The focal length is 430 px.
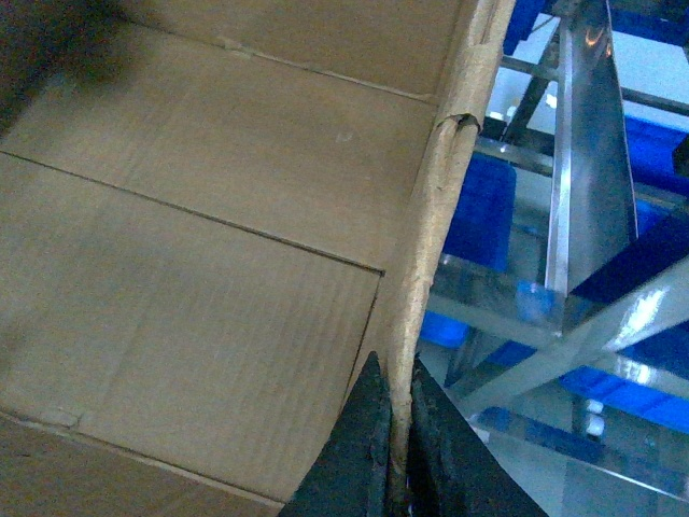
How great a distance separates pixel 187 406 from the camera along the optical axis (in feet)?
0.79

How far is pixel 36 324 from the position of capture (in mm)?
255

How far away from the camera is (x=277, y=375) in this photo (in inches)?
9.85

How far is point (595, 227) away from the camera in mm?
363

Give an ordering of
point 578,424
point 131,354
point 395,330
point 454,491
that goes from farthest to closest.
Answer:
point 578,424
point 131,354
point 395,330
point 454,491

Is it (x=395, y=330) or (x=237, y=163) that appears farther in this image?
(x=237, y=163)

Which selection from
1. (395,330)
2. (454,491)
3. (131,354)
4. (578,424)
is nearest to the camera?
(454,491)

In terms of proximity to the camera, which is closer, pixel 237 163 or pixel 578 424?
pixel 237 163

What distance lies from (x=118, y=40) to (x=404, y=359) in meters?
0.38

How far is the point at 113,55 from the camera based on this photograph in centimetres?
33.5

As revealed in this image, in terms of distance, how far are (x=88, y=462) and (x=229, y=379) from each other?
78mm

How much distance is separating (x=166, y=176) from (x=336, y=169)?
0.384 ft

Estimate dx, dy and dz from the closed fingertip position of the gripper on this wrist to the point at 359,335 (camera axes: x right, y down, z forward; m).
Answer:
(-0.005, 0.018, 0.159)

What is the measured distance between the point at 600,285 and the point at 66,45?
45.0 centimetres

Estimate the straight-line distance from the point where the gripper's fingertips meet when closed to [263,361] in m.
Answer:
0.17

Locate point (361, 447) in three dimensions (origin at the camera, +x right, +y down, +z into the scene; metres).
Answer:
(0.001, 0.029, 0.069)

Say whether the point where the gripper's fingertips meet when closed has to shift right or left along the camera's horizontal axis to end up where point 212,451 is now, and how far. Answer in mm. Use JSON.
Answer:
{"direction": "left", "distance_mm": 85}

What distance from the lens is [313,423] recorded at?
24.1cm

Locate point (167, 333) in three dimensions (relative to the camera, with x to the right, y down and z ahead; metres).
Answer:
(-0.110, 0.039, 0.256)

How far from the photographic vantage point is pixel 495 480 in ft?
0.21

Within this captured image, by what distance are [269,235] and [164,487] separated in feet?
0.50

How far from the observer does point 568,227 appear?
1.346ft

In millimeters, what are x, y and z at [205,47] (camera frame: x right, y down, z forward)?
(-118, -176, 342)

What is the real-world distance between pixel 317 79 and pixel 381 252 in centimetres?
15.3

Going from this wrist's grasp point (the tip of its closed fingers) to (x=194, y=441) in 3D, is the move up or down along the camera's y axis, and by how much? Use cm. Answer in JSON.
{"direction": "down", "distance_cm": 7.2}

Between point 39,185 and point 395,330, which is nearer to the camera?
point 395,330

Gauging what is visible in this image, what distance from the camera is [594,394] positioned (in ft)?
2.29
